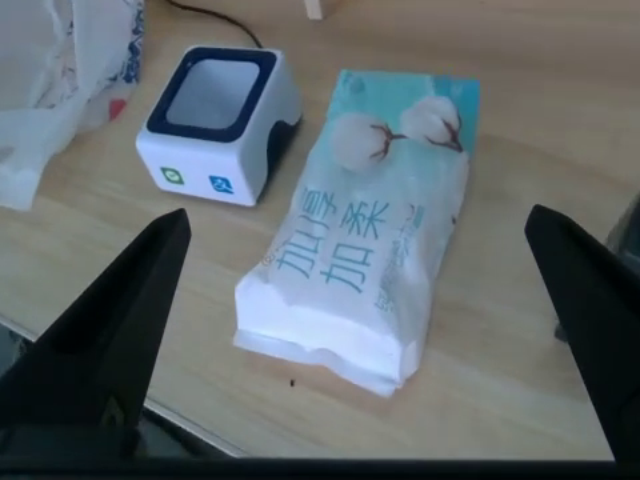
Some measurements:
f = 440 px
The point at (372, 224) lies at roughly 25.2 centimeters from the camera.
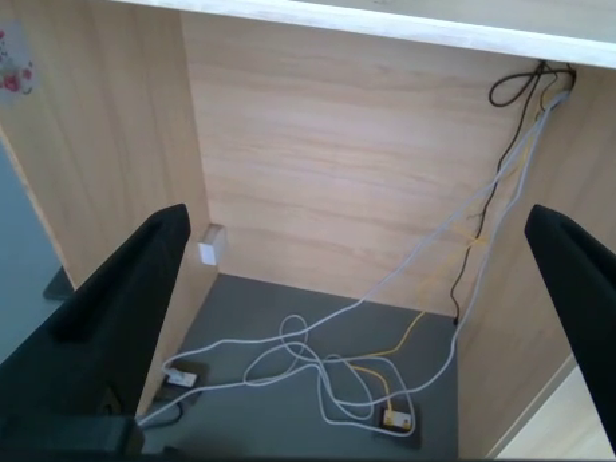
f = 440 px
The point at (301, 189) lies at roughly 107.0 centimeters from the camera.
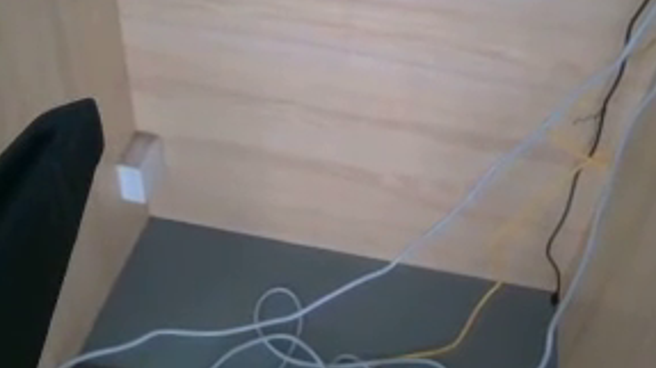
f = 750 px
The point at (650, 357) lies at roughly 82.6 centimeters from the camera.
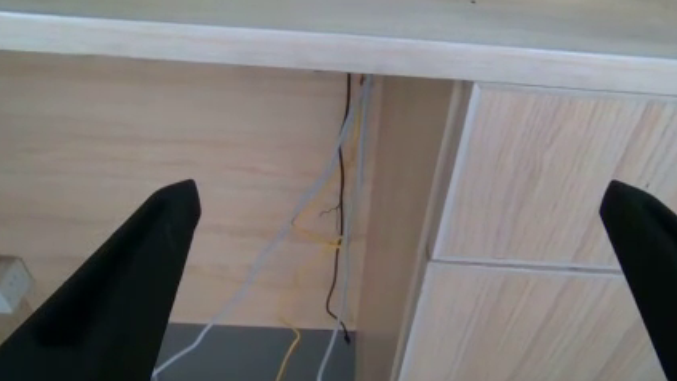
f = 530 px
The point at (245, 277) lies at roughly 109.2 centimeters from the camera.
